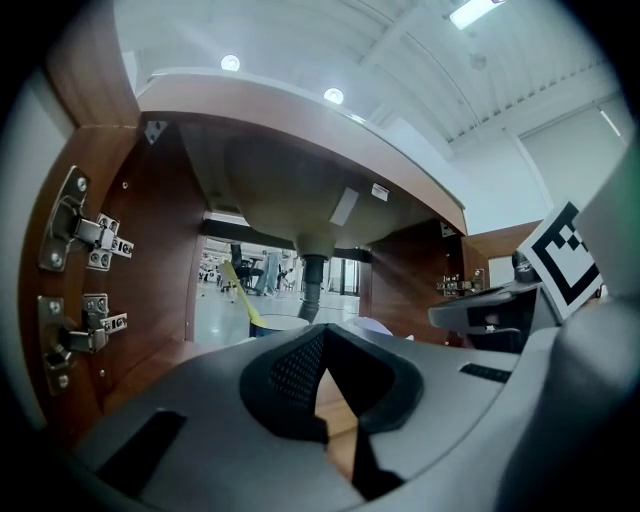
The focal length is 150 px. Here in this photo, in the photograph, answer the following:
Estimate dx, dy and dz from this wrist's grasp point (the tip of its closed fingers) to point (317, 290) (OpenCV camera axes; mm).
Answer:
(-17, 17, 169)

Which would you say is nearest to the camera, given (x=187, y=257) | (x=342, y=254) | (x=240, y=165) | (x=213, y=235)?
(x=240, y=165)

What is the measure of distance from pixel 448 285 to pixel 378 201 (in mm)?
250

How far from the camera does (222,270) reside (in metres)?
0.166

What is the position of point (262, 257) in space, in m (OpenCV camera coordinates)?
(-1.079, 0.080, 2.619)

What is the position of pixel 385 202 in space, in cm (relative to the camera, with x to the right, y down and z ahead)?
(10.9, -8.7, 24.2)

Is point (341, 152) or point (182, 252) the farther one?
point (182, 252)

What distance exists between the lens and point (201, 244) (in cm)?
34.7

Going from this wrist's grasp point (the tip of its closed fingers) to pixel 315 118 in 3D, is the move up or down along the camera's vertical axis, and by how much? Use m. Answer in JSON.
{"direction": "up", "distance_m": 0.183}

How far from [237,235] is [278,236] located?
0.160 metres

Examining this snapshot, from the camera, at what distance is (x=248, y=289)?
2433 mm

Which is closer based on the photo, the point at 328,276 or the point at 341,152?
the point at 341,152

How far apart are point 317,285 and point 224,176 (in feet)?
0.920

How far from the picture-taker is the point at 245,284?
8.114 ft

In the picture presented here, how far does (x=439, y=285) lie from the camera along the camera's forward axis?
300 mm

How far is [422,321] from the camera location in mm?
325

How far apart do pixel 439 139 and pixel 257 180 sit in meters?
2.823

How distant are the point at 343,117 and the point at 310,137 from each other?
69 millimetres

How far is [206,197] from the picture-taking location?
1.031ft

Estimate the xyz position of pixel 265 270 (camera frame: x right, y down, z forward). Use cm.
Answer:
(-101.6, 31.2, 259.9)

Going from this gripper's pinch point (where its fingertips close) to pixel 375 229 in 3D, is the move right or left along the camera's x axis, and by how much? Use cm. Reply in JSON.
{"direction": "right", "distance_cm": 9.6}

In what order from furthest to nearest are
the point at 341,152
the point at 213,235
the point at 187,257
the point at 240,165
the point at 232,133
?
the point at 213,235 → the point at 187,257 → the point at 240,165 → the point at 232,133 → the point at 341,152

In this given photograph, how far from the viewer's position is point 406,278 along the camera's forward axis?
0.397 meters

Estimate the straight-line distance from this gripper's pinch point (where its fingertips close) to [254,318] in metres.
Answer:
0.104

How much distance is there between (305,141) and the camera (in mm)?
109

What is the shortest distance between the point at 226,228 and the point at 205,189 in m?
0.123

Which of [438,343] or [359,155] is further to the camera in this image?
[438,343]
